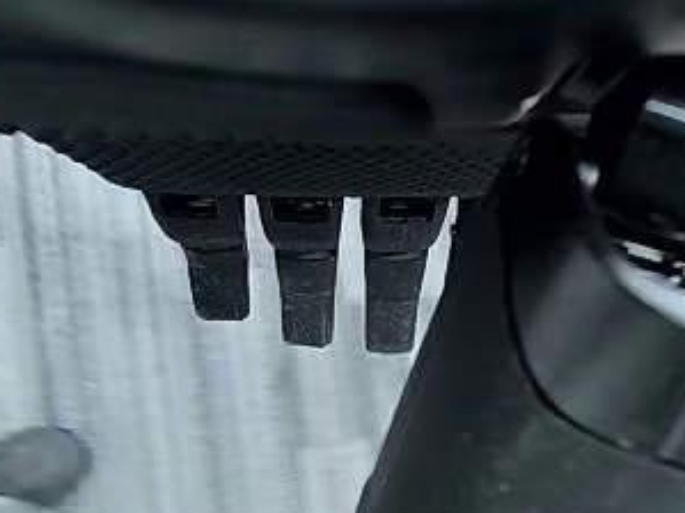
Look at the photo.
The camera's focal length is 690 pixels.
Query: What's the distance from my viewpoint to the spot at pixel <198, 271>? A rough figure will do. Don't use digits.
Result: Seventeen centimetres.
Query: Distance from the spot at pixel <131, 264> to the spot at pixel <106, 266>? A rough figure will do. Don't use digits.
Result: Two centimetres.
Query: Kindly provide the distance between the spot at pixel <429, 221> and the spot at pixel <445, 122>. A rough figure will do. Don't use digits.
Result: Seven centimetres.
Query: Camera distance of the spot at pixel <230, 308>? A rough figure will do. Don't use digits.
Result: Eighteen centimetres.
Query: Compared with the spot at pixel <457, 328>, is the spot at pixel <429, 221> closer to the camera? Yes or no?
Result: No.
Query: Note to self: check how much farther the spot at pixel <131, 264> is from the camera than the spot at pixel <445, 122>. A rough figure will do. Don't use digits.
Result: Fifty-four centimetres.
